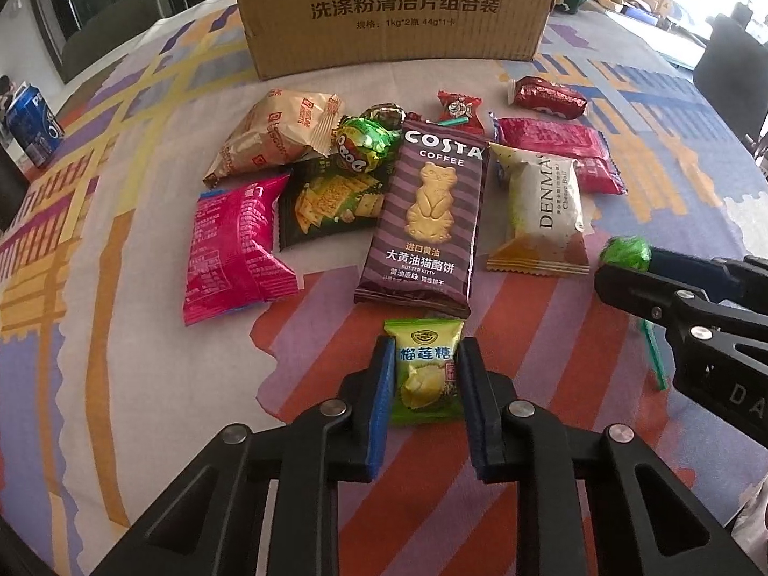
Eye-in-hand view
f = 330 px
**Question:** the brown COSTA packet at (419, 262), width
**Answer:** 0.040 m

**Question:** Tell me the distance between the camera and the brown COSTA packet at (419, 262).
**Answer:** 0.129 m

